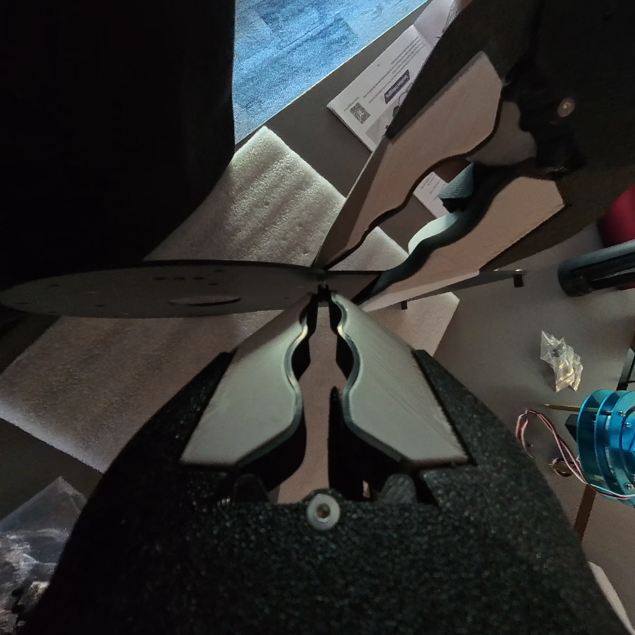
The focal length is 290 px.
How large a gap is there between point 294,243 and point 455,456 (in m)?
0.25

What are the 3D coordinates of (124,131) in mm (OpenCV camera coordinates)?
(-98, -95, 156)

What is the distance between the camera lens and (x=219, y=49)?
0.583 feet

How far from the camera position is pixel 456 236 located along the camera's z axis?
0.13 meters

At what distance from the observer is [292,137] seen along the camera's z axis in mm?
309

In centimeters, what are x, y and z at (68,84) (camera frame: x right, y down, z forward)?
(-9.5, -9.0, 11.9)

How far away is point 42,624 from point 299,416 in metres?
0.05

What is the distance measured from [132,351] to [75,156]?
13.3 cm

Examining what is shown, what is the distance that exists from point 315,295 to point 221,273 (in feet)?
0.13

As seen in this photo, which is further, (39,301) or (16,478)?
(16,478)

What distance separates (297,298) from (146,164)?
0.414ft

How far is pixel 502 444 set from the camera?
64 millimetres

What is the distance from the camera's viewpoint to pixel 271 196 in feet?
0.93

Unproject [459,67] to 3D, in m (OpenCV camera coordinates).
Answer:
(0.051, -0.088, 0.104)

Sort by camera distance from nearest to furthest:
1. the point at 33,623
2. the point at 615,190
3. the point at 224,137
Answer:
the point at 33,623 < the point at 615,190 < the point at 224,137

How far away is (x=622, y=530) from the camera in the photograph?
1.213 feet

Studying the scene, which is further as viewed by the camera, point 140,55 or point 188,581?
point 140,55

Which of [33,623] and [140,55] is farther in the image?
[140,55]

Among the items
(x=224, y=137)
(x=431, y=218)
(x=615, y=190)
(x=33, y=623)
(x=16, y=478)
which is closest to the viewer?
(x=33, y=623)

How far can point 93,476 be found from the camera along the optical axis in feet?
0.68

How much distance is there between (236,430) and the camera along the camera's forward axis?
70 mm

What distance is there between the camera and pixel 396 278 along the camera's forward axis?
13.5 cm

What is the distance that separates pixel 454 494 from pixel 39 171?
7.60 inches
